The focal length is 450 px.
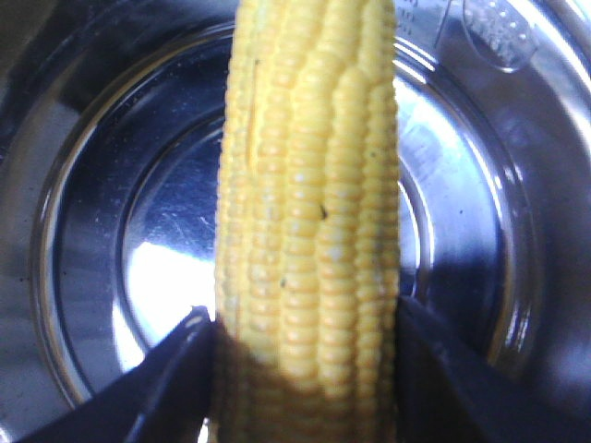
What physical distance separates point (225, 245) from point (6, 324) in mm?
108

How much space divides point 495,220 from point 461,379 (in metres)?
0.10

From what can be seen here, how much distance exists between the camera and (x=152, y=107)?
0.596ft

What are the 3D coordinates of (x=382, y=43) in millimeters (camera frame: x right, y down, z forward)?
(19, -37, 101)

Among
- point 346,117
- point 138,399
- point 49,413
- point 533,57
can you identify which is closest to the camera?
point 138,399

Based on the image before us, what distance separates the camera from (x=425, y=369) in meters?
0.08

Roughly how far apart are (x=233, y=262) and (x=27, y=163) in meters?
0.11

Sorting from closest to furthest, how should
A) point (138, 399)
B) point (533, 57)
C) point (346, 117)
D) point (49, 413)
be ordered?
1. point (138, 399)
2. point (346, 117)
3. point (533, 57)
4. point (49, 413)

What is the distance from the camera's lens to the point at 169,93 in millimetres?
181

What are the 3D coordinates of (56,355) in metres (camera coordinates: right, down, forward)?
(-0.089, 0.052, 0.167)

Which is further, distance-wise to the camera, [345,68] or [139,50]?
[139,50]

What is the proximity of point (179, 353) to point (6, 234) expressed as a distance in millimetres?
114

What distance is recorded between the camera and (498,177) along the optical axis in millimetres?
159

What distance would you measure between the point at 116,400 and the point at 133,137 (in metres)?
0.13

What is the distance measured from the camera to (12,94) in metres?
0.15

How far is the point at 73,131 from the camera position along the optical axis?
172 mm

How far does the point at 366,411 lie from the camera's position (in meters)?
0.09

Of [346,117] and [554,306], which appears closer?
[346,117]

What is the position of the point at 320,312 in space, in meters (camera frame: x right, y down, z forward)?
(0.004, 0.020, 0.090)

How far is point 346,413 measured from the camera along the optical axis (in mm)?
89

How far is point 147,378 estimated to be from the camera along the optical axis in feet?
0.26

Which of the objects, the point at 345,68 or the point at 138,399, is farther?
the point at 345,68

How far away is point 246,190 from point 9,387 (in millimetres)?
116
